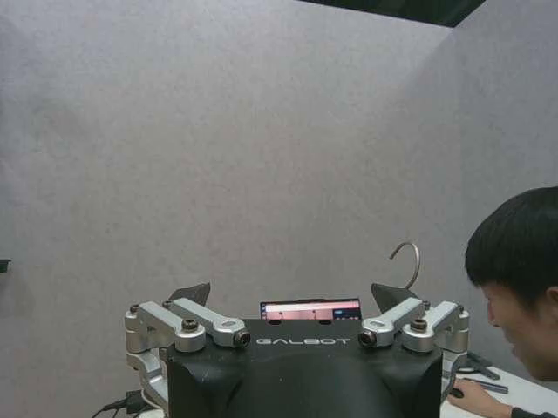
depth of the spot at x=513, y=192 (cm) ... 88
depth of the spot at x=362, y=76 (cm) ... 108
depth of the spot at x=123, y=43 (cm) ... 96
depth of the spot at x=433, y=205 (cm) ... 107
